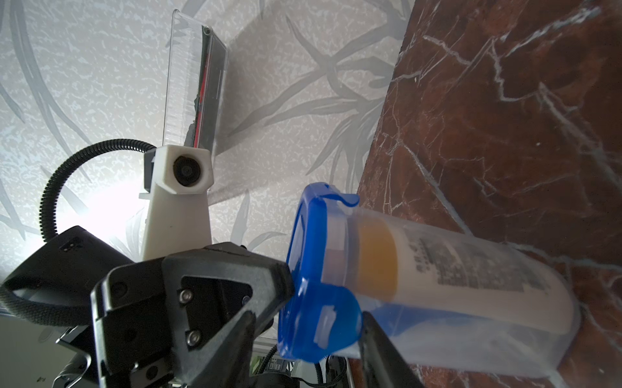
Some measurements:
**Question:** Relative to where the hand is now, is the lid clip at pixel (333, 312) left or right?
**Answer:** right

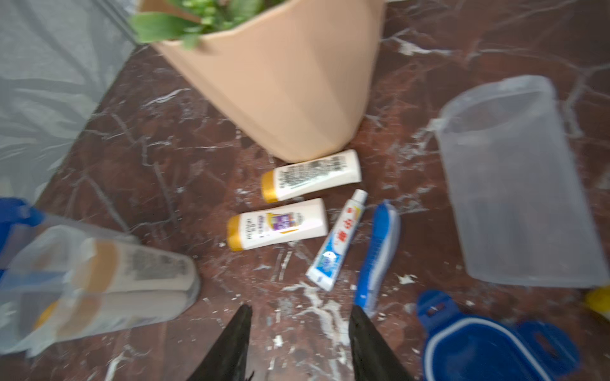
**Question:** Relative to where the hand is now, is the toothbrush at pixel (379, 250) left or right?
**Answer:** right

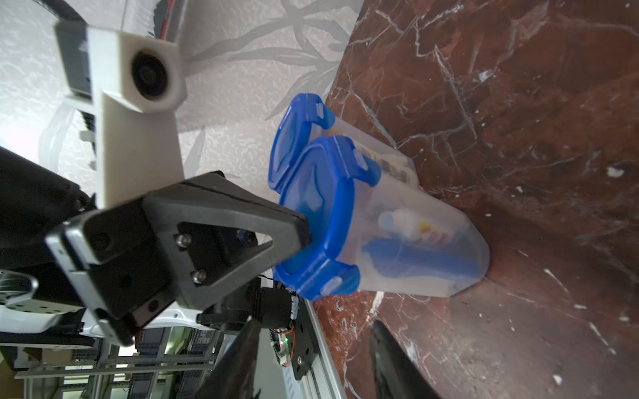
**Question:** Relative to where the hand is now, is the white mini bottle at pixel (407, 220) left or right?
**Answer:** right

